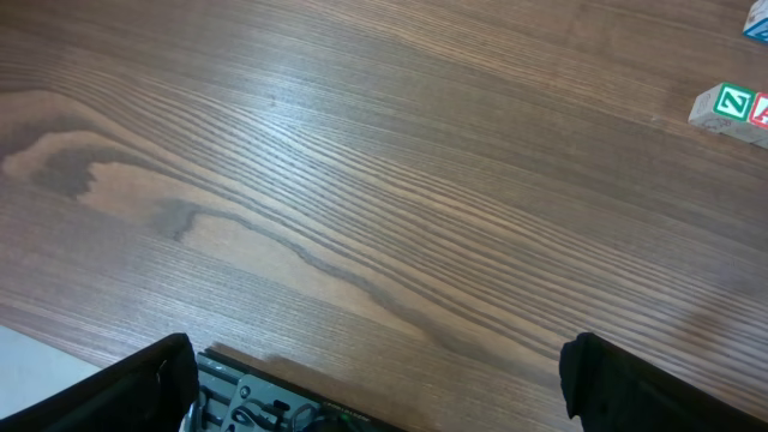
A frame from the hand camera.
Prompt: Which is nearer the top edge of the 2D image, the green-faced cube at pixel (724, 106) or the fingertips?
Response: the green-faced cube at pixel (724, 106)

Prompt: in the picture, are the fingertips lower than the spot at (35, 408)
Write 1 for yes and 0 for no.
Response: 0

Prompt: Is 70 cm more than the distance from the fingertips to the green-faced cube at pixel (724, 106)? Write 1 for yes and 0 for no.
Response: 1

